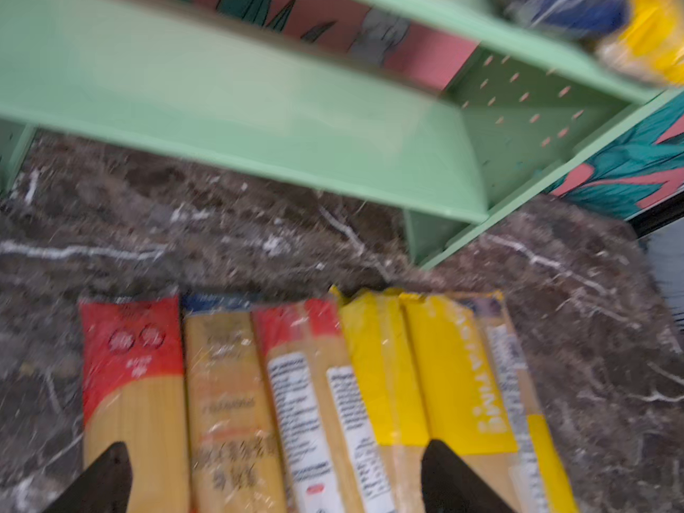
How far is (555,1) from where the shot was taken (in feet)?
0.73

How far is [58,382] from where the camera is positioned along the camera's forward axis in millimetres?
264

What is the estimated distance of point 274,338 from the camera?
31.7 centimetres

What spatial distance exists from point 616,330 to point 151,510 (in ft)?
2.22

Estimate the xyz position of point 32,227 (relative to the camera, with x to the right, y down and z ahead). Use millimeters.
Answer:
(-307, -27, 304)

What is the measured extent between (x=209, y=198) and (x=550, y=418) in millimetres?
486

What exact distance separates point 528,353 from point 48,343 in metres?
0.56

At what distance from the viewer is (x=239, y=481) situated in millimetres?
267

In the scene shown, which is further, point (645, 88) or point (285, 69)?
point (285, 69)

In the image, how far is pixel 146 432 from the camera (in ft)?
0.82

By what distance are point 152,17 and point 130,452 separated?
37.4cm

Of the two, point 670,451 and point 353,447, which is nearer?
point 353,447

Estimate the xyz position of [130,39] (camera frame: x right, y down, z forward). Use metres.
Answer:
(-0.197, -0.191, 0.303)

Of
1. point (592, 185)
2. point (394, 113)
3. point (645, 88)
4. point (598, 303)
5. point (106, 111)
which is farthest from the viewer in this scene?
point (592, 185)

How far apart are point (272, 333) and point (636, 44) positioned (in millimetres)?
307

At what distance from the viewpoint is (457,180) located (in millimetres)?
416

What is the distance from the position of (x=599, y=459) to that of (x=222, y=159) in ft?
1.79

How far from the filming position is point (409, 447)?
0.34m

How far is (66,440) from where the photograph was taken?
0.25 m

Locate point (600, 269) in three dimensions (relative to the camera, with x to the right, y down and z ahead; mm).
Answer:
(423, 21, 697)

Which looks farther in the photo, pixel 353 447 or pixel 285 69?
pixel 285 69

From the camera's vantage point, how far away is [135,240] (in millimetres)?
347

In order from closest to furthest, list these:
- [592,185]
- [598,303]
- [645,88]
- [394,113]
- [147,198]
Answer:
[645,88]
[147,198]
[394,113]
[598,303]
[592,185]
